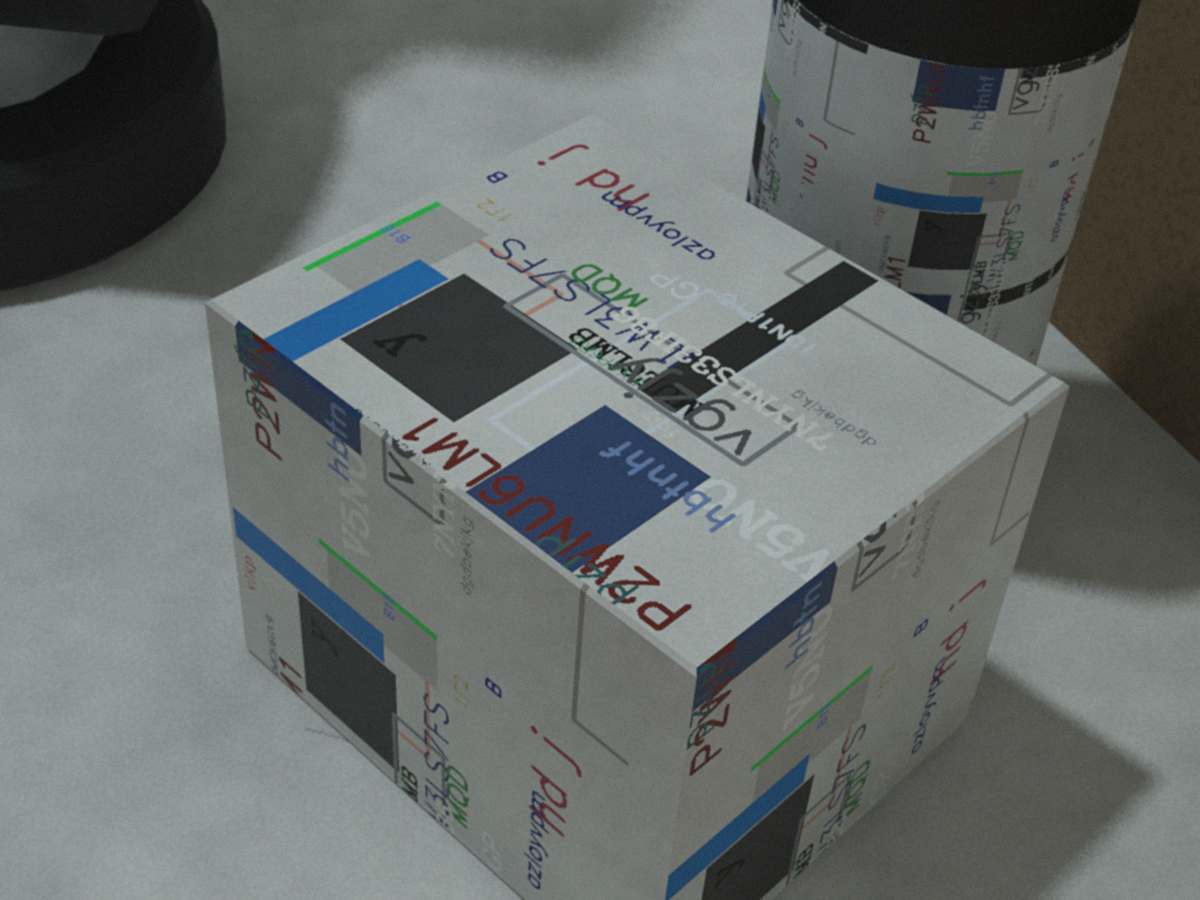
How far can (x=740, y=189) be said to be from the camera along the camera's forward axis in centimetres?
48.5

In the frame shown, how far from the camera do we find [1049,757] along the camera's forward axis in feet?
1.123

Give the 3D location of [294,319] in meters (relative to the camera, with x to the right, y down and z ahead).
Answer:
(-0.051, -0.022, 0.289)

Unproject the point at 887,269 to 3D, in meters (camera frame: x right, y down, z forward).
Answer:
(0.055, -0.035, 0.336)

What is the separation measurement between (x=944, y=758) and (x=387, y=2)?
323mm

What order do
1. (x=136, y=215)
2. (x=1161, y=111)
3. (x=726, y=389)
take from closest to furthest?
(x=726, y=389) < (x=1161, y=111) < (x=136, y=215)

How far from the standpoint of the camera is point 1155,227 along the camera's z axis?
0.403 m

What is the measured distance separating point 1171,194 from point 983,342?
0.411ft

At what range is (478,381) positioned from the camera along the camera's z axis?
280 mm

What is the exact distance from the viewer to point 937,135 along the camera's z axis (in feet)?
1.032

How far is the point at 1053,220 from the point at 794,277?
0.063 metres

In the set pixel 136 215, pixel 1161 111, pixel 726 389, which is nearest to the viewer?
pixel 726 389

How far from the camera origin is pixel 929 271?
334mm

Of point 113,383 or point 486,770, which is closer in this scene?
point 486,770

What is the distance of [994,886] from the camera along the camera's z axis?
0.319m

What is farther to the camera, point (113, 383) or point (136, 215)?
point (136, 215)

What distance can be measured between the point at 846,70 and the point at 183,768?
0.179 meters

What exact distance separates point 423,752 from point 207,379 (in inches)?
5.39

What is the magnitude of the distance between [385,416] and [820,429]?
0.069 metres

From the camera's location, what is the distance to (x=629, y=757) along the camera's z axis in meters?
0.261

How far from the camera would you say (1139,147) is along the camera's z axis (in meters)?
0.400

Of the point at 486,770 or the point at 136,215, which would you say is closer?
the point at 486,770

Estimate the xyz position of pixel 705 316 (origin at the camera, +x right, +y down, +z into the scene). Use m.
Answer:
(0.018, -0.023, 0.296)
